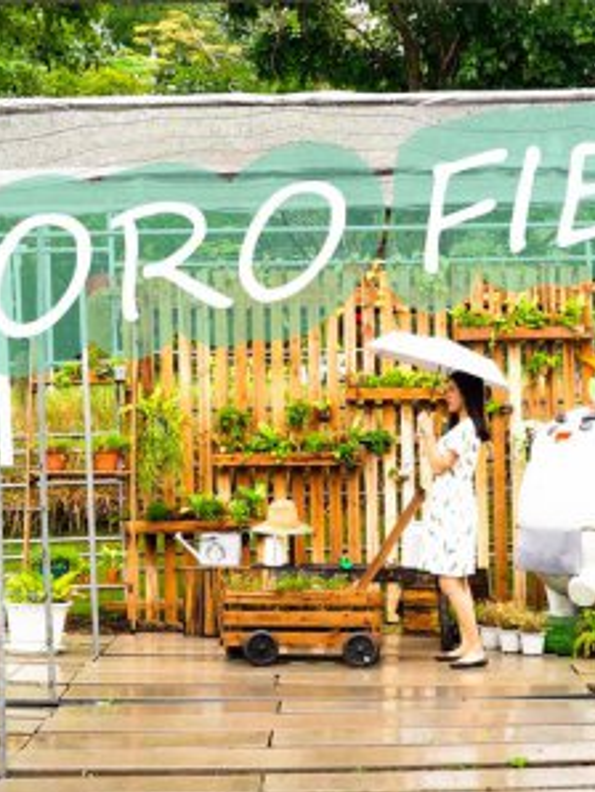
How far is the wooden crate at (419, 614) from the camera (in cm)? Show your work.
Edge pixels: (420, 587), (420, 635)
Actual span ≈ 25.9 cm
Span in the image = 635 − 587 = 48 px
Focal length ≈ 1940 px
Depth = focal length × actual span / span in the image = 1940 × 25.9 / 48 = 1046.8 cm
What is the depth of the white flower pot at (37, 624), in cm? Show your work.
Edge pixels: (4, 607), (70, 607)
Actual span ≈ 33.1 cm
Span in the image = 70 − 4 = 66 px
Depth = focal length × actual span / span in the image = 1940 × 33.1 / 66 = 972.9 cm
